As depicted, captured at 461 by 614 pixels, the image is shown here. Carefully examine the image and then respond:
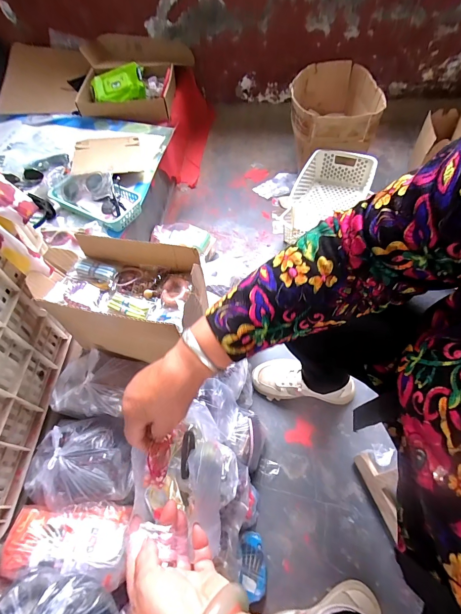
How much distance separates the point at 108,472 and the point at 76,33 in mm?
1977

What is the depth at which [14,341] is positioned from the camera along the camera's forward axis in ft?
1.607

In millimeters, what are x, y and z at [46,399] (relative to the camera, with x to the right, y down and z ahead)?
(-348, 175, 574)

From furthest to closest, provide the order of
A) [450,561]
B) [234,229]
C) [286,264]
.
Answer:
[234,229] > [286,264] > [450,561]

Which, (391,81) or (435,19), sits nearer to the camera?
(435,19)

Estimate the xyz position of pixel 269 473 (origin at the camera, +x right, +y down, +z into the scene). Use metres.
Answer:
(0.085, 0.363, 0.663)

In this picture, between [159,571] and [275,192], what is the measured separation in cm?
116.8

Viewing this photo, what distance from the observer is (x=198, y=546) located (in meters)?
0.302

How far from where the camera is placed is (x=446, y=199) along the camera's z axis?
0.651ft

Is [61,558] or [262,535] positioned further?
[262,535]

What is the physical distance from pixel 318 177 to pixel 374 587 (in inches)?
42.39

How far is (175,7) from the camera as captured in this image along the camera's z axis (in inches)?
53.05

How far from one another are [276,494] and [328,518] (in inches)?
4.33

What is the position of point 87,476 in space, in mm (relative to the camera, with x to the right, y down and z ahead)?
(-224, 265, 475)

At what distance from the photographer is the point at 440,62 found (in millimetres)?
1314

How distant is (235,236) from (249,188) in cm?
28.5

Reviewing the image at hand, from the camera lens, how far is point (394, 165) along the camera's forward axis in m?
1.220

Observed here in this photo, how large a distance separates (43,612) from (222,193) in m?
1.190

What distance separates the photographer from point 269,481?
2.147ft

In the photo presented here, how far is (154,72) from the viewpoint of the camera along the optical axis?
4.120 ft

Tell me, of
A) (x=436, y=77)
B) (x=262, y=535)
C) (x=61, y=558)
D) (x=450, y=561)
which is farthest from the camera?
(x=436, y=77)

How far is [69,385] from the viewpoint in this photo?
569 millimetres

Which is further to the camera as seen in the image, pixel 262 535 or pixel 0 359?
pixel 262 535
